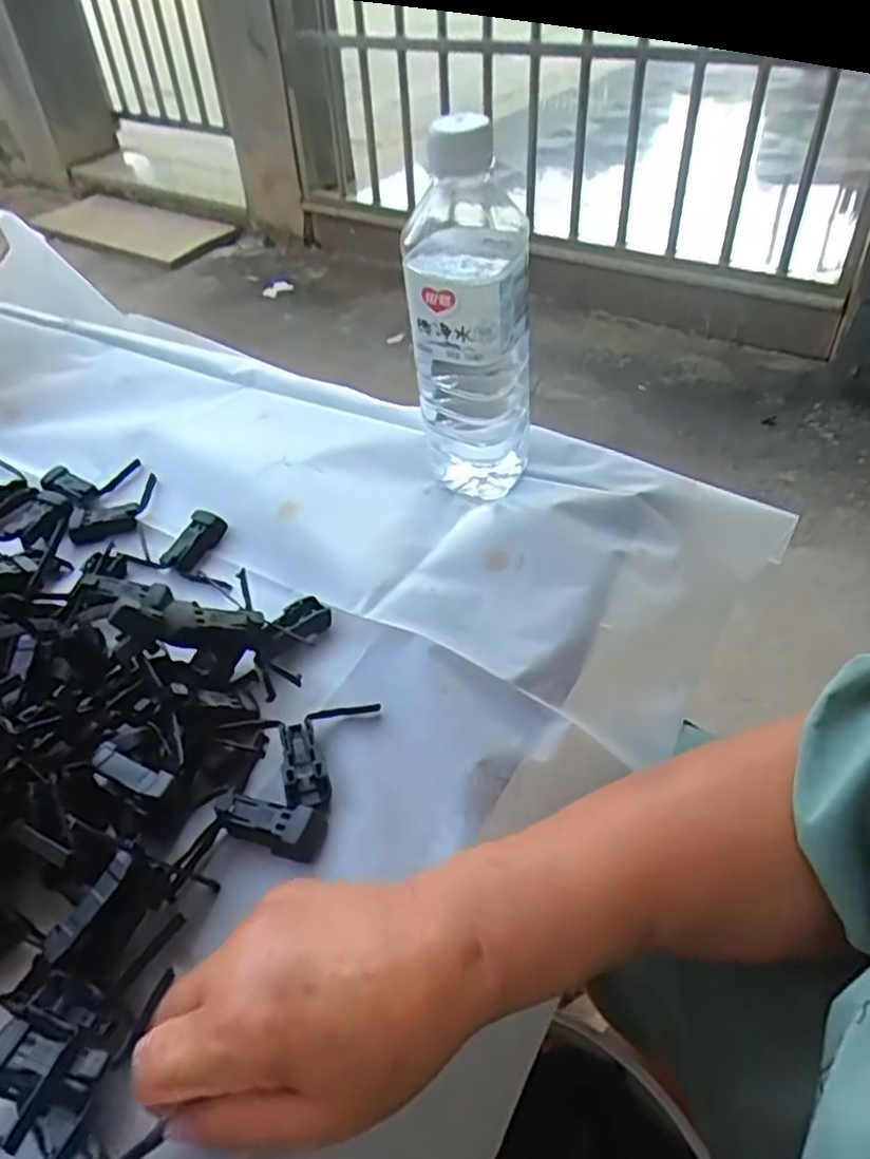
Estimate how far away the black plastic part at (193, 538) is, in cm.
47.5
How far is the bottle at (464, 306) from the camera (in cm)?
43.7
